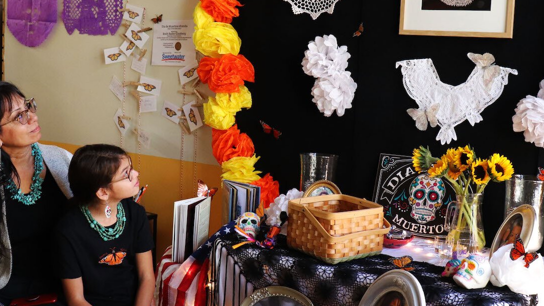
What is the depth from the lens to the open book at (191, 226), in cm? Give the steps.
Edges: (187, 198), (183, 262)
Physical span across the view ≈ 26.0 cm
Span in pixels = √((187 − 183)² + (262 − 198)²) = 64 px
Focal length ≈ 590 px
Distance = focal length × physical span ÷ span in pixels = 590 × 26.0 ÷ 64 = 239.7 cm
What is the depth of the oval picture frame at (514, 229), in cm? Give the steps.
Edges: (527, 204), (527, 252)
Physical span across the view ≈ 16.1 cm
Span in pixels = 252 − 204 = 48 px
Distance = focal length × physical span ÷ span in pixels = 590 × 16.1 ÷ 48 = 197.9 cm
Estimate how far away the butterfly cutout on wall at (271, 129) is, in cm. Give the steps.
Edges: (259, 121), (281, 135)
Physical span across the view ≈ 12.3 cm
Span in pixels = √((281 − 259)² + (135 − 121)²) = 26 px
Distance = focal length × physical span ÷ span in pixels = 590 × 12.3 ÷ 26 = 279.1 cm
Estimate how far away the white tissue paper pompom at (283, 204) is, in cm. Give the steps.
Edges: (294, 188), (268, 224)
Physical span across the view ≈ 17.9 cm
Span in pixels = √((294 − 268)² + (224 − 188)²) = 44 px
Distance = focal length × physical span ÷ span in pixels = 590 × 17.9 ÷ 44 = 240.0 cm
